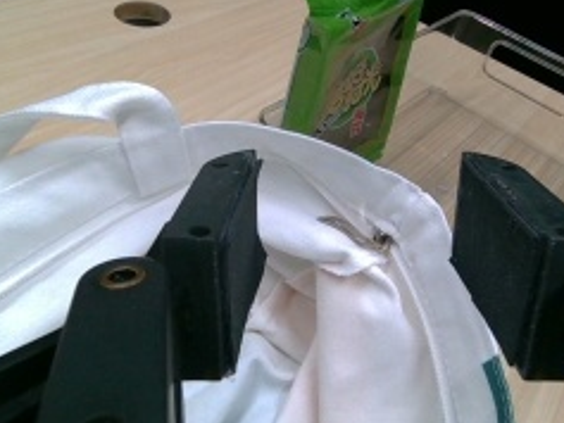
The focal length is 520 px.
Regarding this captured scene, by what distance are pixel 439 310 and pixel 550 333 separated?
0.386 feet

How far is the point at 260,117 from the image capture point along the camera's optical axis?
1.289 ft

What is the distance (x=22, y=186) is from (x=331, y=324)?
13.1 centimetres

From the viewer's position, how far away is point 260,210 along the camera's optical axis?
0.763 ft

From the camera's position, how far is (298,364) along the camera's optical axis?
0.812ft

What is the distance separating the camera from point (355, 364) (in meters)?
0.213

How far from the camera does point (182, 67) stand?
42.4cm

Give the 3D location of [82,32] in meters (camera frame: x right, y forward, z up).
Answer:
(-0.165, 0.435, 0.150)

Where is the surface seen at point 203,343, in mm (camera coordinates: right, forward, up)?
(-12, 83, -21)

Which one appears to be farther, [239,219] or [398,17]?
[398,17]

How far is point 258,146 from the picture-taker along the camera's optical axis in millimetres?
215

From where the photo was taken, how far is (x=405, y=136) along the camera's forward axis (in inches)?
15.94

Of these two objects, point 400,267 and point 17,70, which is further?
point 17,70

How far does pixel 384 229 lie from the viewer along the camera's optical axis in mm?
221

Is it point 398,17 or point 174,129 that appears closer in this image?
point 174,129

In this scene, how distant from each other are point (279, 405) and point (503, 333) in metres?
0.154

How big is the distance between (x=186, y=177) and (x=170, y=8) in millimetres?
329
